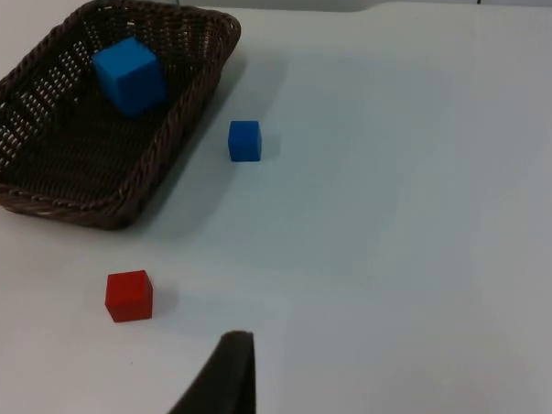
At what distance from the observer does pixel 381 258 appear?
18.57 inches

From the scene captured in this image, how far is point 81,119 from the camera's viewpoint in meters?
0.601

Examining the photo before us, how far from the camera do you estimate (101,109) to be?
24.06 inches

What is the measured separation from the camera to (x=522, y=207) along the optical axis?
0.499 meters

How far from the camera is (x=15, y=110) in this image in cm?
54.9

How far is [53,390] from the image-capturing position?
16.24 inches

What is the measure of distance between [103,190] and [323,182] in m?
0.208

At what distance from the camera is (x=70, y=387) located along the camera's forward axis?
413 millimetres

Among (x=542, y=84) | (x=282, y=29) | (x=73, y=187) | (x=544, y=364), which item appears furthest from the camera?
(x=282, y=29)

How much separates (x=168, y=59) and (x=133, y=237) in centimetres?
25.0

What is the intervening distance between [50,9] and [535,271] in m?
0.686

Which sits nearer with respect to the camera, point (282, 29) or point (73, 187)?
point (73, 187)

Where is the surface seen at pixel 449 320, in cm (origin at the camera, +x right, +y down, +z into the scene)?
(13.3, 8.7, 43.0)

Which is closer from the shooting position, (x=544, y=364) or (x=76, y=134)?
(x=544, y=364)

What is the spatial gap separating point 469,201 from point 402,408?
20.7 cm

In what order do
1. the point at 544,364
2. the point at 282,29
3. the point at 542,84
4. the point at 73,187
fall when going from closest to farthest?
the point at 544,364, the point at 73,187, the point at 542,84, the point at 282,29

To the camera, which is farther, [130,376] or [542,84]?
[542,84]

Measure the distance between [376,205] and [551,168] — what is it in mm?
170

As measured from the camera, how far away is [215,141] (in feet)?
1.906

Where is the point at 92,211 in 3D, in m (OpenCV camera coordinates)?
(-0.147, 0.003, 0.452)

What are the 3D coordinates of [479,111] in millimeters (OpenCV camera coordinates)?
(212, -100, 587)

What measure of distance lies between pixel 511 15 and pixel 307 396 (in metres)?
0.550

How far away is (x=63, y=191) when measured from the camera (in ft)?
1.740
